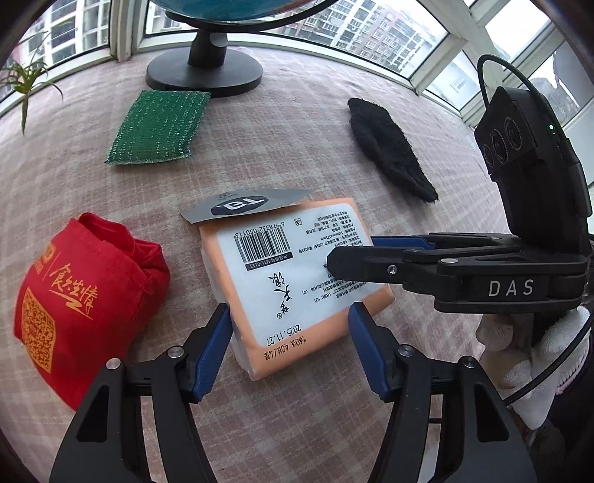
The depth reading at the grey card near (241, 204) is 0.12 metres.
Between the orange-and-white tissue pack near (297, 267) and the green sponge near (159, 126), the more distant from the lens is the green sponge.
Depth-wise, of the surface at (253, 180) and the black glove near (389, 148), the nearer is the surface at (253, 180).
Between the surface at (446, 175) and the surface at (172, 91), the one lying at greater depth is the surface at (446, 175).
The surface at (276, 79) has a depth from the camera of 0.29 metres.
